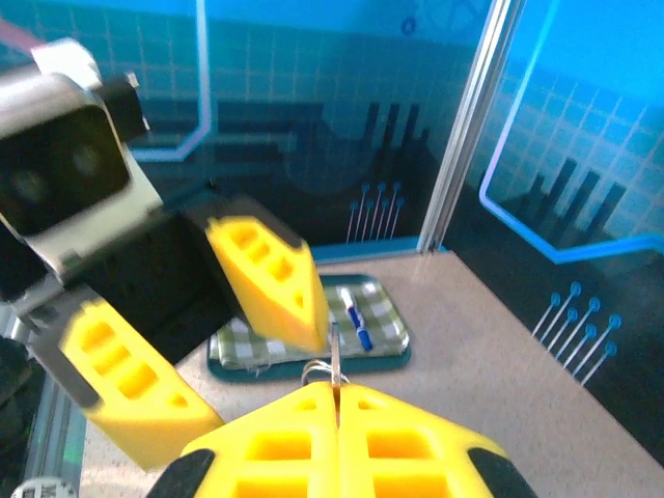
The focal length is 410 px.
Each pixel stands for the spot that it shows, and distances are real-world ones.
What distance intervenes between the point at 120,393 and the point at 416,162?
2.595 feet

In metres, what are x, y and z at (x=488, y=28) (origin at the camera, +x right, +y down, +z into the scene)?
(0.273, -0.397, 0.711)

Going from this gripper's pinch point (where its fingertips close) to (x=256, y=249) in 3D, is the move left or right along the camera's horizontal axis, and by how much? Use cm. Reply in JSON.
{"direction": "left", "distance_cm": 3.1}

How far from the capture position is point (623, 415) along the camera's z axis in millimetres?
587

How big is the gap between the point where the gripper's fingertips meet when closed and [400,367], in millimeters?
557

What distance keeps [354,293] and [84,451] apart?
44.9 centimetres

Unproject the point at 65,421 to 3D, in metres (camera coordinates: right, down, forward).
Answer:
(-0.317, 0.200, 0.477)

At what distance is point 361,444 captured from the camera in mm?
66

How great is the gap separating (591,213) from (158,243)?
2.116 ft

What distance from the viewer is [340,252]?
0.90 meters

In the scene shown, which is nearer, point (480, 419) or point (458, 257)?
point (480, 419)

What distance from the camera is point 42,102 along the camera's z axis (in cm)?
11.9

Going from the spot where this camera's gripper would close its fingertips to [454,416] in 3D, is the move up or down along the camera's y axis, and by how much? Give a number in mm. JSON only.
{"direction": "down", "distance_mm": 193}

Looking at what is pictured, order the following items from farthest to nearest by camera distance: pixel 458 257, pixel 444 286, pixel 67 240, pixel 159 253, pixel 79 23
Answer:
pixel 458 257 > pixel 444 286 > pixel 79 23 > pixel 159 253 > pixel 67 240

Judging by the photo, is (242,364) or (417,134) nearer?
(242,364)

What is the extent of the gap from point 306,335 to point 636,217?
595 millimetres

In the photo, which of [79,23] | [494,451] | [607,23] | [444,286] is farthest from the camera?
[444,286]

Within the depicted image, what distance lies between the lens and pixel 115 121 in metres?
0.14

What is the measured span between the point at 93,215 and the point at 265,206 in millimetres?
622

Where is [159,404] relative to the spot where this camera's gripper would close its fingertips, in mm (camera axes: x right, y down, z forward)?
(-51, 9, 23)

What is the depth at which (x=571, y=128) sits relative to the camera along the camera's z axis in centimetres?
62.8

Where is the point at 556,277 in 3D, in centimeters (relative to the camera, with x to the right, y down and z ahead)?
(37.3, 4.1, 67.5)

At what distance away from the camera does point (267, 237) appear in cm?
16.3

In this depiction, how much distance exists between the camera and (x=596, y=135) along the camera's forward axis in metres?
0.59

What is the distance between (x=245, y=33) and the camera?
23.01 inches

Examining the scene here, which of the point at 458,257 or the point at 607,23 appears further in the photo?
the point at 458,257

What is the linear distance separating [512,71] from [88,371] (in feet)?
2.63
